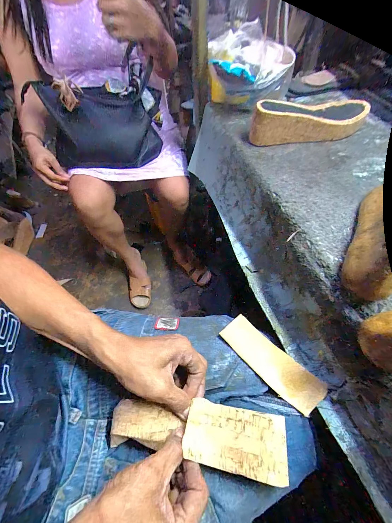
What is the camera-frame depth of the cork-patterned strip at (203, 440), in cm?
26.6
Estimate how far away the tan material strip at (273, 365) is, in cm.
33.6
